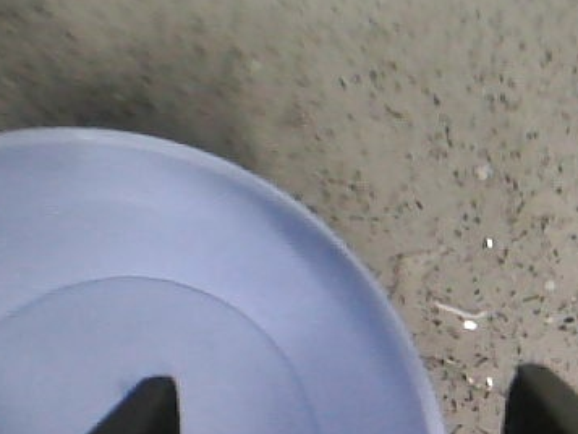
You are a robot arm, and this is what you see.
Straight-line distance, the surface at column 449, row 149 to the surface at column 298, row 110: 4.7 cm.
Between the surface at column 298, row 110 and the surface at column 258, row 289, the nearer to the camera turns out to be the surface at column 258, row 289.
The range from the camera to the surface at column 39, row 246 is 20.3 cm.
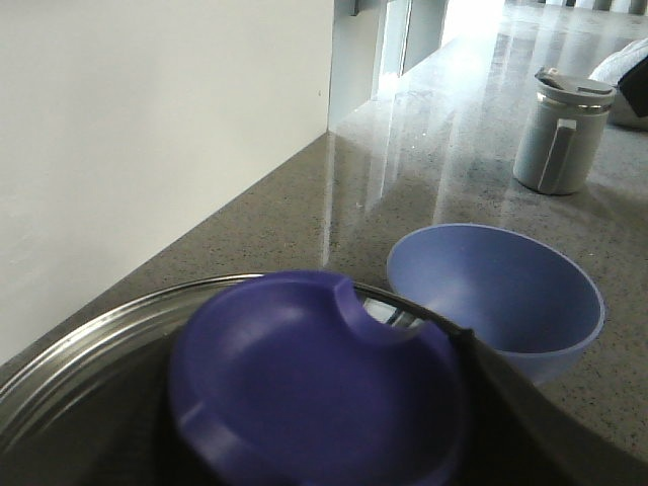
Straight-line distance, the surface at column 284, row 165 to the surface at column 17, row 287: 35.5 cm.
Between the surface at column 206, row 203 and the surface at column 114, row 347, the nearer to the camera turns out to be the surface at column 114, row 347.
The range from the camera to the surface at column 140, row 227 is 43.3 cm.
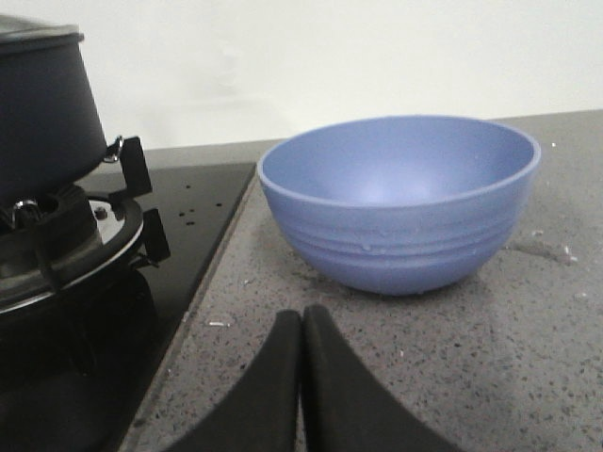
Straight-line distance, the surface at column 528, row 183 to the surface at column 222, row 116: 43.1 cm.
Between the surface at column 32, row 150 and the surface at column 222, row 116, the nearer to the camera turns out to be the surface at column 32, row 150.
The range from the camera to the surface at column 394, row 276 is 21.7 cm.
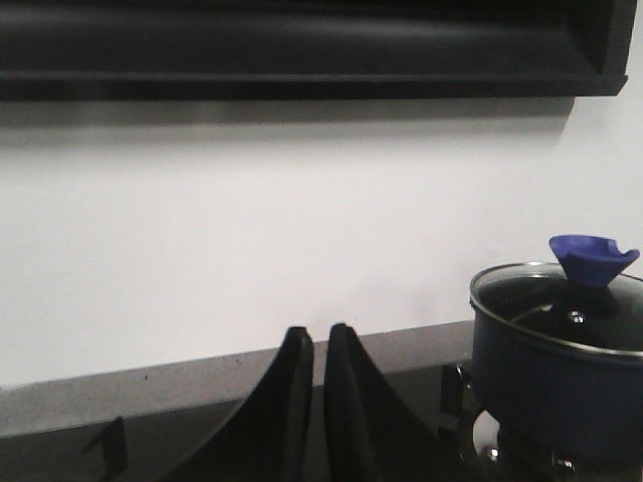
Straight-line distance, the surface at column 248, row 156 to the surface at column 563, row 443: 38.5 cm.
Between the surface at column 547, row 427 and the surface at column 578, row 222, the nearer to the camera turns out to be the surface at column 547, row 427.
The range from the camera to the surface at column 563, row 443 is 33.7 cm.
